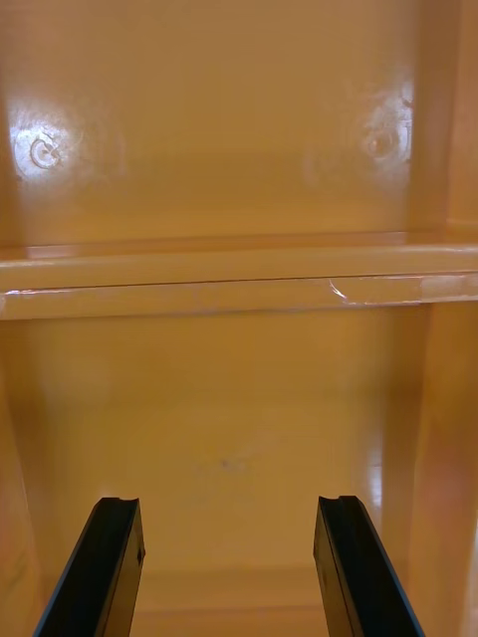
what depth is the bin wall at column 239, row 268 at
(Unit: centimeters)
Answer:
19.8 cm or so.
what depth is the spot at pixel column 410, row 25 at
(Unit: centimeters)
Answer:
It's 23.1 cm away.
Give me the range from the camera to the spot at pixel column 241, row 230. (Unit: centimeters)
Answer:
Estimated at 25.6 cm.
